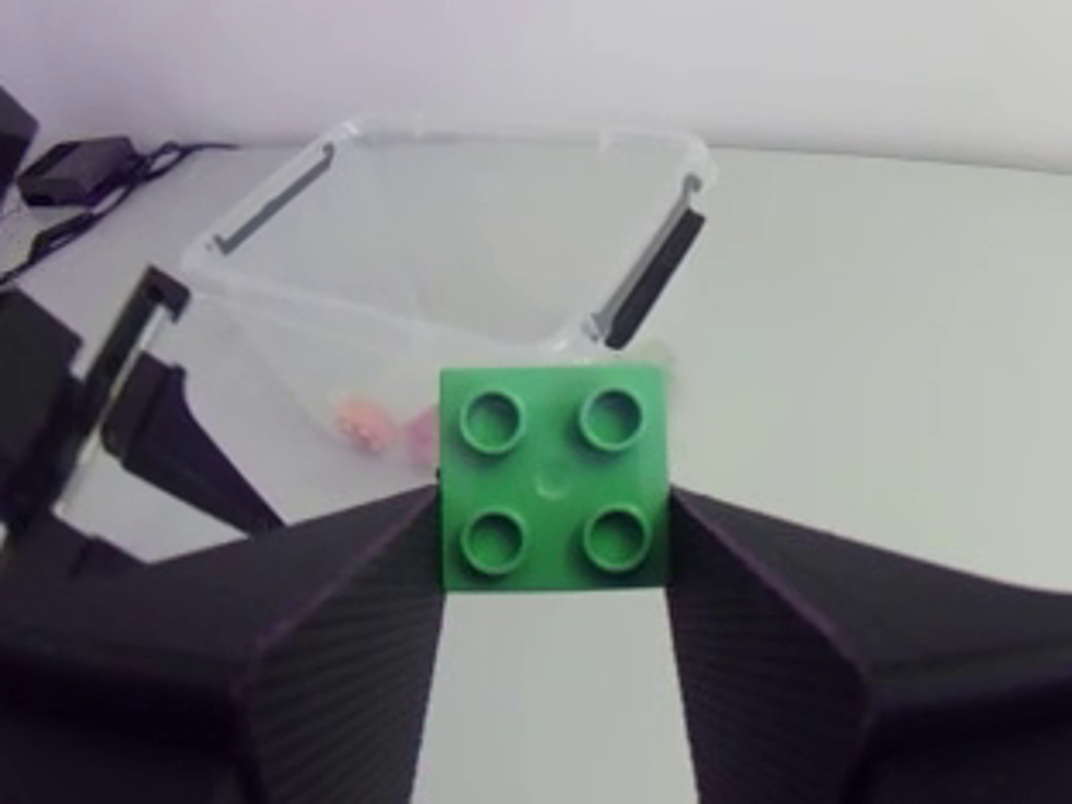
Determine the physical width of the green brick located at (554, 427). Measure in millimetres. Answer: 32
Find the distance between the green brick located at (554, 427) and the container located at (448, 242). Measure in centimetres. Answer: 47.0
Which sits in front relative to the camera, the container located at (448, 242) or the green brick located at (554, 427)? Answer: green brick
